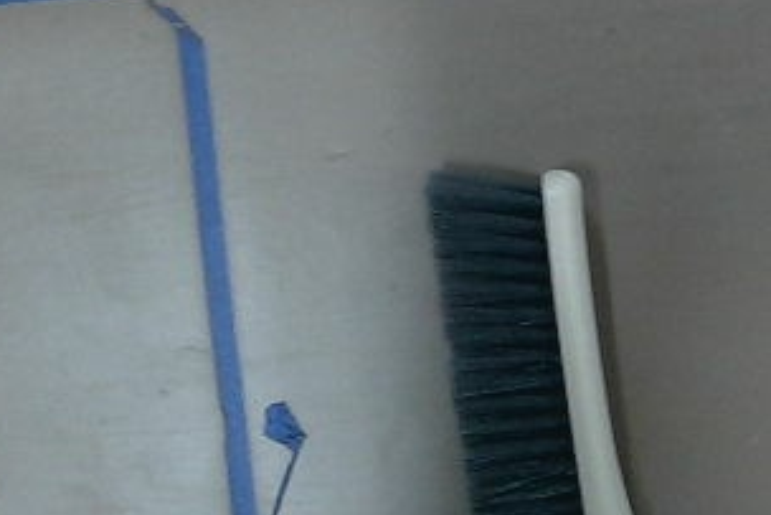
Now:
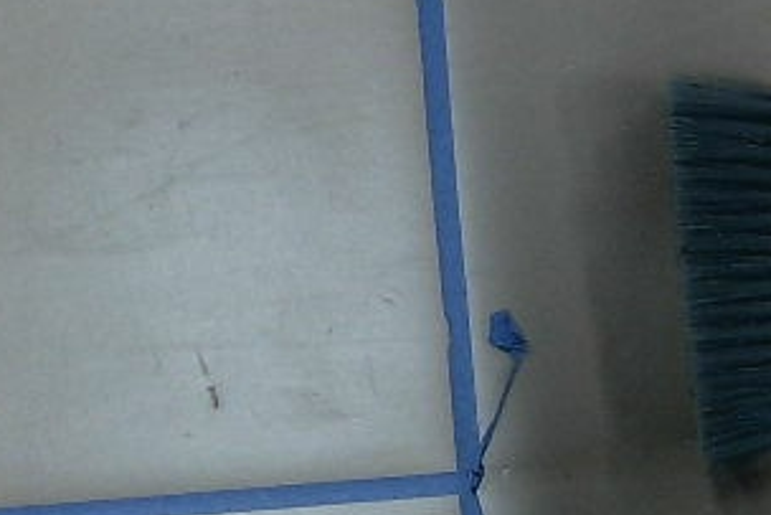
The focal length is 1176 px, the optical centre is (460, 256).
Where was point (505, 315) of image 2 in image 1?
[282, 408]
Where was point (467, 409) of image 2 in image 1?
[246, 503]
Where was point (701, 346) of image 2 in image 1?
[468, 440]
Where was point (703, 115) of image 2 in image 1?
[459, 208]
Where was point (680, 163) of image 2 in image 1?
[442, 255]
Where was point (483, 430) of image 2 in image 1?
out of view
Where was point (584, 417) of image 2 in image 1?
[363, 510]
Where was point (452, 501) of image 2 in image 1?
out of view
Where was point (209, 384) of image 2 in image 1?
out of view
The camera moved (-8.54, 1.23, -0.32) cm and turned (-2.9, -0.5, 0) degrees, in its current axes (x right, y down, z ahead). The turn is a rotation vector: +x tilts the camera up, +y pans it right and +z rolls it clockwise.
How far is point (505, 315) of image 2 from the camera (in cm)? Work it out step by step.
Match in image 1: (282, 408)
Lens distortion: small
With the camera's turn undone = (282, 408) rotated by (2.9, 0.5, 0) degrees = (293, 348)
Shift in x = 293 − 505 = -212 px
Pixels from centre = 293 − 460 = -167 px
Depth = (focal length × move right − pixels from centre × move ahead) / shift = (1176 × (-8.54) − (-167) × (-0.32)) / (-212) = (-10043.04 − 53.44) / (-212) = -10096.48 / (-212) = 47.6 cm
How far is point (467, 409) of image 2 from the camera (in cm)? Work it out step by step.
Match in image 1: (246, 503)
Lens distortion: small
With the camera's turn undone = (246, 503) rotated by (2.9, 0.5, 0) degrees = (259, 441)
Shift in x = 259 − 467 = -208 px
Pixels from centre = 259 − 460 = -201 px
Depth = (focal length × move right − pixels from centre × move ahead) / shift = (1176 × (-8.54) − (-201) × (-0.32)) / (-208) = (-10043.04 − 64.32) / (-208) = -10107.36 / (-208) = 48.6 cm
